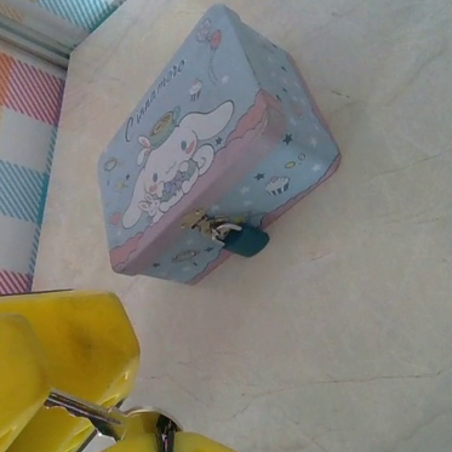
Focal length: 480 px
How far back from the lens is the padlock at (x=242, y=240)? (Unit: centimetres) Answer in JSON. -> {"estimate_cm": 34.2}
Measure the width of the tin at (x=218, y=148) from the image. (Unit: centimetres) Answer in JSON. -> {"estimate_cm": 19.8}
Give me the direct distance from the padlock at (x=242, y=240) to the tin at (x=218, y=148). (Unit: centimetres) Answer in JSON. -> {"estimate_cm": 7.3}
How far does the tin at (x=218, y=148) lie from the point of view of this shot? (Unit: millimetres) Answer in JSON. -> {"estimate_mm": 298}
